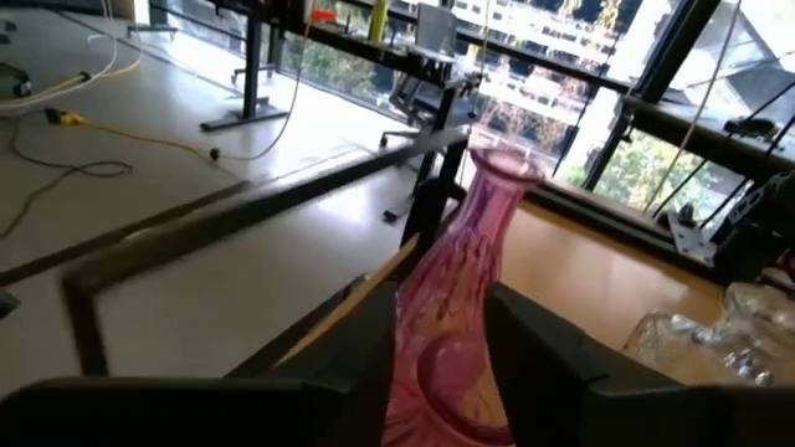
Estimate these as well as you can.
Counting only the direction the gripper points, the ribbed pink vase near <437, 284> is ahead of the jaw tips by 7.4 centimeters.
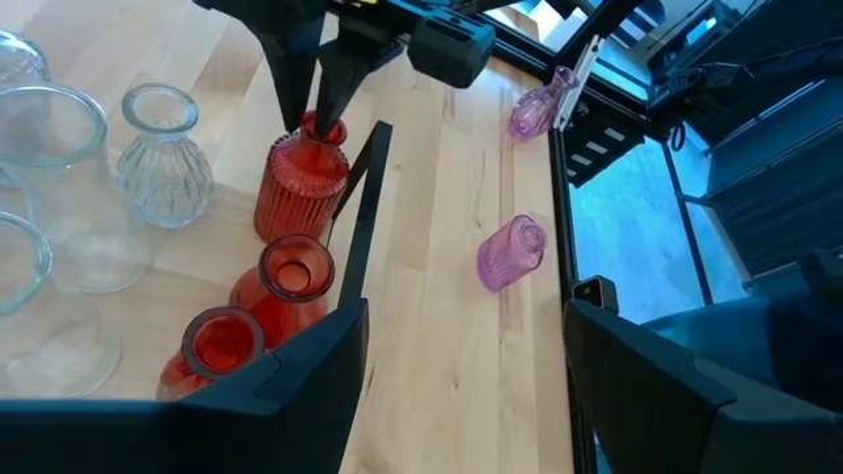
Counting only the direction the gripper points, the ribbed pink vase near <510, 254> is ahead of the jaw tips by 32.1 centimeters.
